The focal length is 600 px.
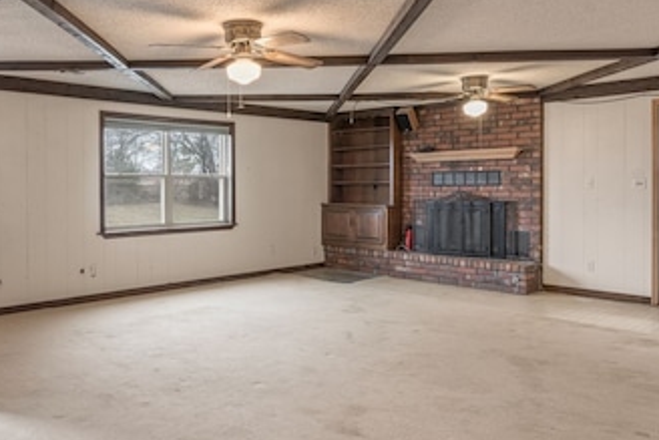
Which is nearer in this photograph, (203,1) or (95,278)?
(203,1)

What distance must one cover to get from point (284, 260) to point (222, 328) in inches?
129

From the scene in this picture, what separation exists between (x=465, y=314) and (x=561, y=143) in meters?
2.47

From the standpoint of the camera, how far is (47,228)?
18.7 ft

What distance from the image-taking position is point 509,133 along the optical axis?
7.29 meters

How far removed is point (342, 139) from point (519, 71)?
11.4ft

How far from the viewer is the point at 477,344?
4.72 metres

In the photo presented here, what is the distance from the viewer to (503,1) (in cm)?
350

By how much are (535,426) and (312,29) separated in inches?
107

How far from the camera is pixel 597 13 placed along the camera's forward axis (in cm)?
382

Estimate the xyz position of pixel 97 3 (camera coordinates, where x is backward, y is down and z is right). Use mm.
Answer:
(-3237, -1229, -1317)

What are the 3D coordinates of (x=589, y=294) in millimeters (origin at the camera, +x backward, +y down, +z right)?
(-6755, 780, 2754)

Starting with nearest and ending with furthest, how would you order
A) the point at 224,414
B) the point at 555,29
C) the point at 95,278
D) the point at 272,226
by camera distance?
the point at 224,414 → the point at 555,29 → the point at 95,278 → the point at 272,226

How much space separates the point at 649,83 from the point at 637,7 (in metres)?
2.85

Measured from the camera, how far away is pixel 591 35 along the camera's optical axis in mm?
4403

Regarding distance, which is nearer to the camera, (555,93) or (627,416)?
(627,416)

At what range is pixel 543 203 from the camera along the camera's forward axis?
7084mm

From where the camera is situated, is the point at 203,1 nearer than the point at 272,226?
Yes

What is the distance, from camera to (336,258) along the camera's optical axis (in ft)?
28.5

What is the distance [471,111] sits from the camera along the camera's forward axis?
618 cm

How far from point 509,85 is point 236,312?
3864 millimetres

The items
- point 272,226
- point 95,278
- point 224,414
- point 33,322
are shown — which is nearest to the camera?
point 224,414

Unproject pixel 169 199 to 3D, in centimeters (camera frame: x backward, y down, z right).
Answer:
(-692, -24, -190)
